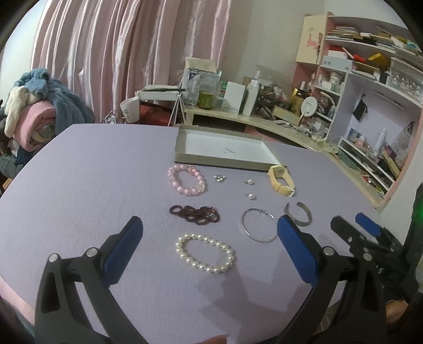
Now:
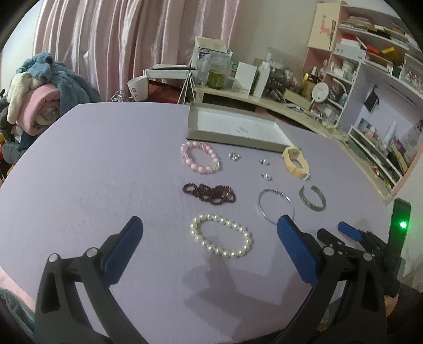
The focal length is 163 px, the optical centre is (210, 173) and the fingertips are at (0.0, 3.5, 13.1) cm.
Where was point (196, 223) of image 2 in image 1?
[182, 242]
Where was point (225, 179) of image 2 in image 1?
[210, 200]
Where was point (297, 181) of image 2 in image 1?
[282, 199]
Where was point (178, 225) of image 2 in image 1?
[164, 244]
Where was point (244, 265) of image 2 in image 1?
[226, 280]
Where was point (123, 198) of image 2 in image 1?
[112, 219]
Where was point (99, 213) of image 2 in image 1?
[91, 233]
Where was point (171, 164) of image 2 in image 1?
[159, 186]
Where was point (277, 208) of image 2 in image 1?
[261, 226]
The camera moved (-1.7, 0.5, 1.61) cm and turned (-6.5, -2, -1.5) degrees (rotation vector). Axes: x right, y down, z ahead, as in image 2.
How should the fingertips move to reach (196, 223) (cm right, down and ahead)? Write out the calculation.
In image 1: (182, 242)
Lens distortion: too large to triangulate
Estimated depth: about 20.1 cm
Right of the camera: about -1.8 cm
Down from the camera: about 6.5 cm
From the fingertips = (right, down, depth) - fingertips = (-1.8, 6.5, 20.1) - (0.0, 3.5, 13.1) = (-1.8, 3.0, 7.0) cm
Between the fingers? no
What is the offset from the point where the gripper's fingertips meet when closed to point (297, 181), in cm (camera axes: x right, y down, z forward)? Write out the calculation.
In image 1: (282, 199)
Lens distortion: too large to triangulate
Estimated depth: about 31.1 cm
Right of the camera: about 18.4 cm
Down from the camera: about 1.8 cm
From the fingertips = (right, down, depth) - fingertips = (18.4, 1.8, 31.1) - (0.0, 3.5, 13.1) = (18.4, -1.7, 18.0) cm
Between the fingers? no
